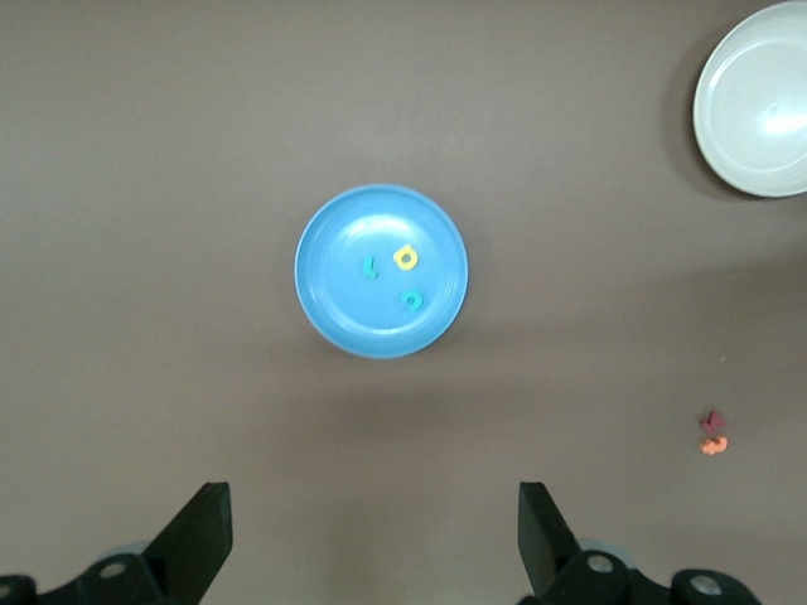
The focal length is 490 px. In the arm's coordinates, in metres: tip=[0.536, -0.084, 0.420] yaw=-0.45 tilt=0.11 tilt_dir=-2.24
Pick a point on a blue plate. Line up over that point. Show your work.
Blue plate: pixel (382, 259)
Where the gripper would land: (407, 290)
Error right in the image: about -0.028 m
Error up in the image: about 0.037 m
Image right, in the arm's axes = (cos(yaw), sin(yaw)) = (cos(-0.45), sin(-0.45)) = (0.900, -0.435)
Image up, in the arm's axes = (-sin(yaw), cos(yaw)) = (0.435, 0.900)
Move = error right * image right + error up * image up = -0.028 * (0.900, -0.435) + 0.037 * (0.435, 0.900) = (-0.009, 0.045) m
Target = tip + move = (0.536, -0.084) + (-0.009, 0.045) = (0.527, -0.039) m
Distance to move = sqrt((-0.009)^2 + 0.045^2) = 0.046 m
Lined up already (within 0.02 m)? 0.046 >= 0.02, so no
